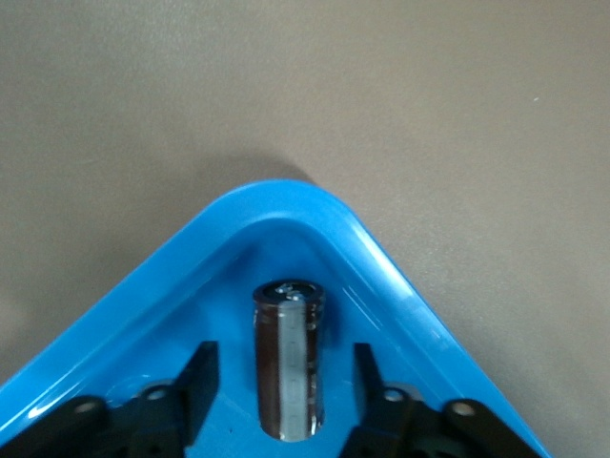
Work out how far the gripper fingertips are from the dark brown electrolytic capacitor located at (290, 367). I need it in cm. 2.8 centimeters.
